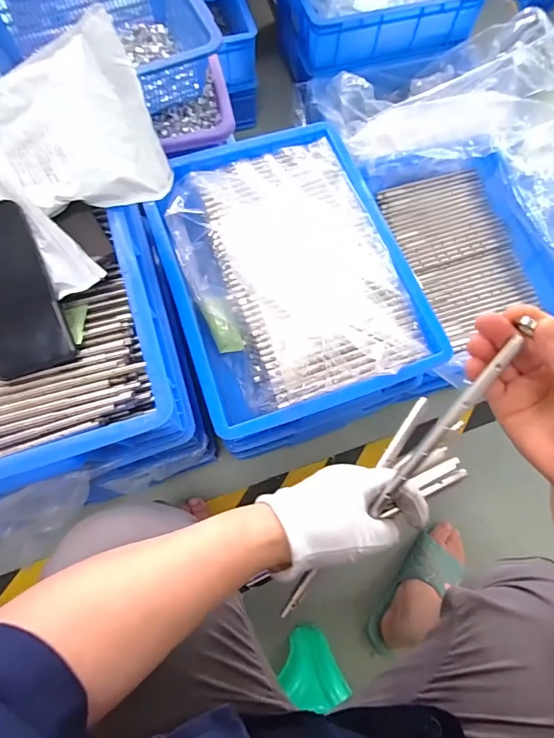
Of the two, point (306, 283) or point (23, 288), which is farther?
point (306, 283)

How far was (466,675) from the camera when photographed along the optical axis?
1.125 ft

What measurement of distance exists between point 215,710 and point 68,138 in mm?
478

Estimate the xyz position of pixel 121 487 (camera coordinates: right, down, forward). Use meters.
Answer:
(-0.202, 0.155, 0.514)

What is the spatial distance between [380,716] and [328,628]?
36.6 cm

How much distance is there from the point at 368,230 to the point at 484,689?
1.647 ft

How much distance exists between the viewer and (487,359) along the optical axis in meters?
0.265

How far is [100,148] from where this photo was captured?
0.394 m

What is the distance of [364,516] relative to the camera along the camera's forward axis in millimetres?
279

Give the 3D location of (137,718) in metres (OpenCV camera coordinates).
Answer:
(-0.095, 0.237, 0.268)

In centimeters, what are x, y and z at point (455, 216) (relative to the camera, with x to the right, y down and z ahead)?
(33.3, -28.5, 73.9)

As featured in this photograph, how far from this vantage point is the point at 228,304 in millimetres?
560

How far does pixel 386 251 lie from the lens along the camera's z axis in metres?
0.518

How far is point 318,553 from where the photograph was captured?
26.2 cm

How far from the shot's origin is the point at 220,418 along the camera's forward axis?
447 millimetres

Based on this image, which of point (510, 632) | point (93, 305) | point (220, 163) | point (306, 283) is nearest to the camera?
point (510, 632)

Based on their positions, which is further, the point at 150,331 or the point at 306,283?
the point at 306,283

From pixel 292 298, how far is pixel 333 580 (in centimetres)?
49.5

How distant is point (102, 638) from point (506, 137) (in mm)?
908

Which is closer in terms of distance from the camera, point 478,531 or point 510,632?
point 510,632

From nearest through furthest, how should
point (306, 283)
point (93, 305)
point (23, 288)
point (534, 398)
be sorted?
point (534, 398) → point (23, 288) → point (93, 305) → point (306, 283)

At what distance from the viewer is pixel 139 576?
0.235 metres

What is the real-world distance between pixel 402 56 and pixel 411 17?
0.076 metres
